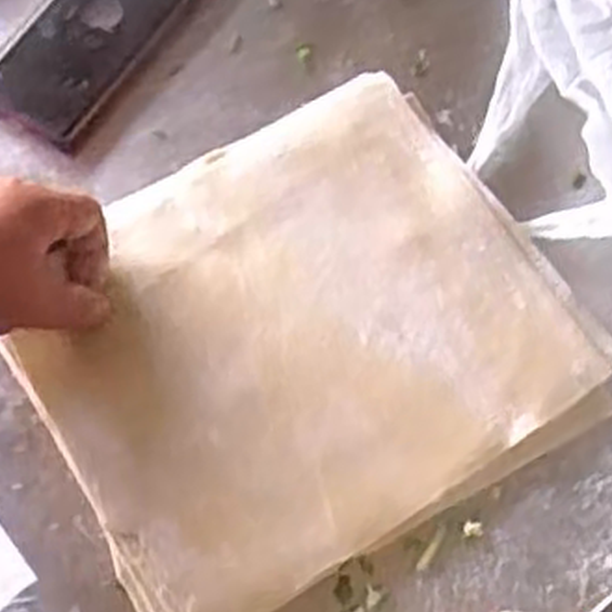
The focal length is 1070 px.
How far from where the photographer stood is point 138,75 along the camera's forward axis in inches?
26.72

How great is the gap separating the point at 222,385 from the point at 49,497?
4.27 inches

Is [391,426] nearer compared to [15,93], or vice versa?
[391,426]

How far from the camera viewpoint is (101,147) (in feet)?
2.191

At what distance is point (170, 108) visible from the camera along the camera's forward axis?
0.673 metres

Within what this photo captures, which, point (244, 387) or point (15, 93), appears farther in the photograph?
point (15, 93)

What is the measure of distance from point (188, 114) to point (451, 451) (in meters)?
0.264

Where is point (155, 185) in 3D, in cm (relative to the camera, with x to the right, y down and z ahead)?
(-8.6, -6.9, 64.2)

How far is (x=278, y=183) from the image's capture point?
0.636 metres

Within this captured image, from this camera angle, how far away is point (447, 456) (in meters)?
0.568

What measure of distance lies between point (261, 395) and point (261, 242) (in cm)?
9.2

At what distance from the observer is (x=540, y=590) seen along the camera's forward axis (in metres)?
0.545

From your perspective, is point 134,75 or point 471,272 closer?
point 471,272

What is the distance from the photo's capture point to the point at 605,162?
564 mm

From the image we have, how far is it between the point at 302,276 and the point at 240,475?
119 mm

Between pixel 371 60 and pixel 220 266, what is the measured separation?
0.173m

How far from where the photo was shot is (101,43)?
2.232ft

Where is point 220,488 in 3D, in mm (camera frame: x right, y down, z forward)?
(-45, 97, 570)

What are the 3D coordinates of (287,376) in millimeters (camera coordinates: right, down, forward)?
(-10, 39, 593)

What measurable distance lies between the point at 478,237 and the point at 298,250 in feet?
0.340

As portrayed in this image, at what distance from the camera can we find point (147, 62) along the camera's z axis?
2.236ft
